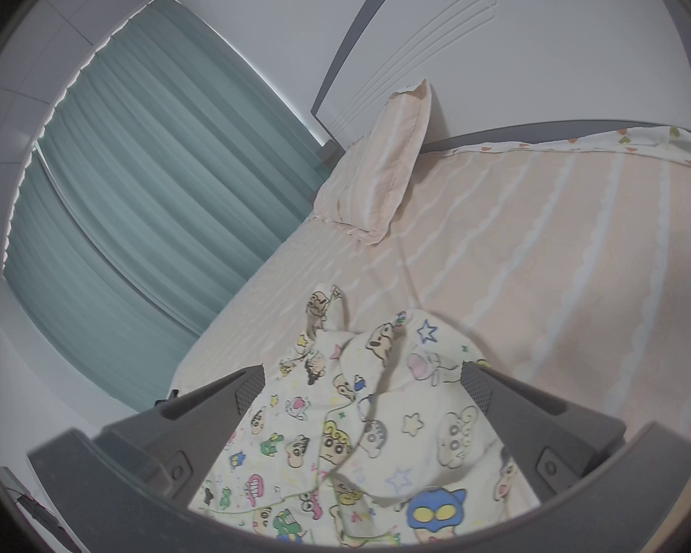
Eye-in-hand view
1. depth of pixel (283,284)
Approximately 67.9 cm.
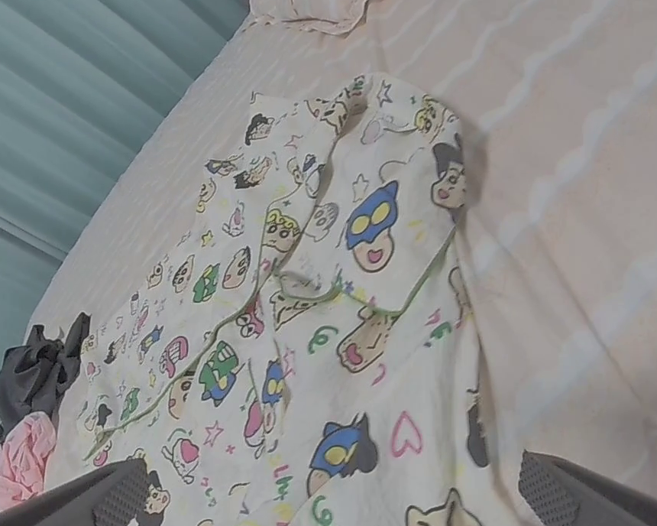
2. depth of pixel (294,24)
Approximately 71.7 cm.
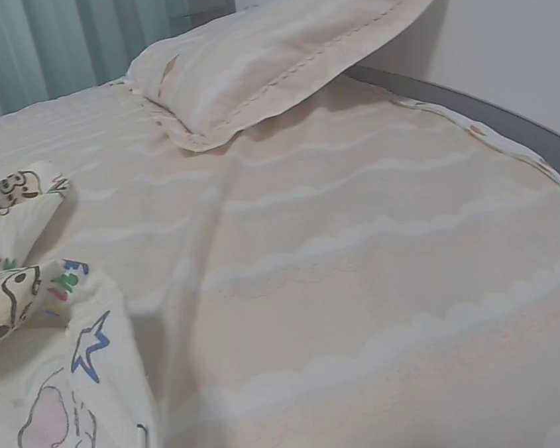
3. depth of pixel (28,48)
Approximately 104.7 cm.
